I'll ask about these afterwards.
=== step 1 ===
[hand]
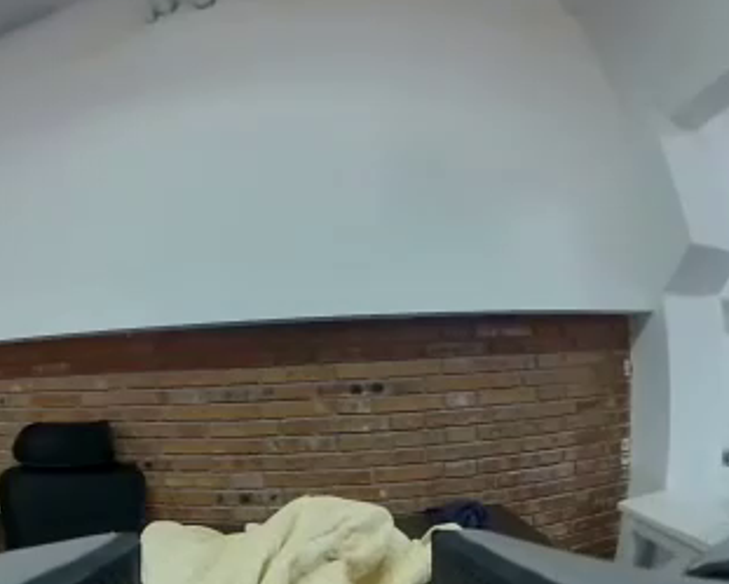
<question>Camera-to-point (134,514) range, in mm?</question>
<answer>838</answer>
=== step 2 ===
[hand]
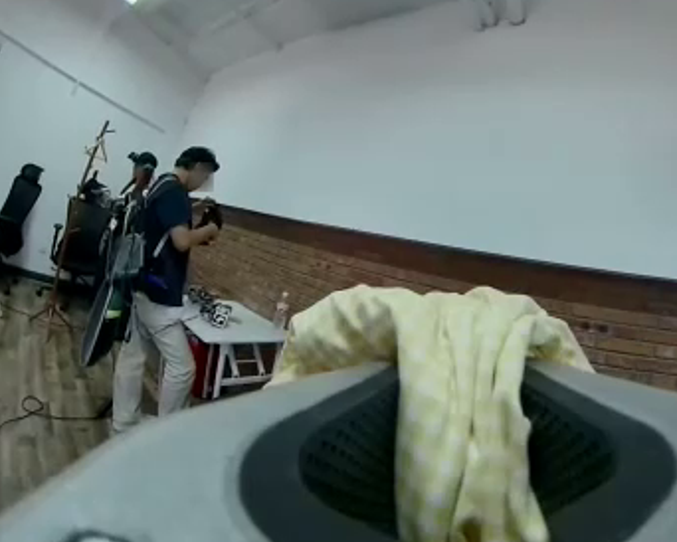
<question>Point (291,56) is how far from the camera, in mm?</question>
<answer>2474</answer>
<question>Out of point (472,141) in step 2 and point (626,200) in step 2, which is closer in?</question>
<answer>point (626,200) in step 2</answer>
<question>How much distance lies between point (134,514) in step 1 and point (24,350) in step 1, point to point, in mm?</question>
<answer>784</answer>
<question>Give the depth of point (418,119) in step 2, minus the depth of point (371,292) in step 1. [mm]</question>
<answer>346</answer>
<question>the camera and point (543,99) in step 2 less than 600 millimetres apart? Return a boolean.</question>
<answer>false</answer>
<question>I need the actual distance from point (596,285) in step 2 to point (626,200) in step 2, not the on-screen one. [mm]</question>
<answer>380</answer>
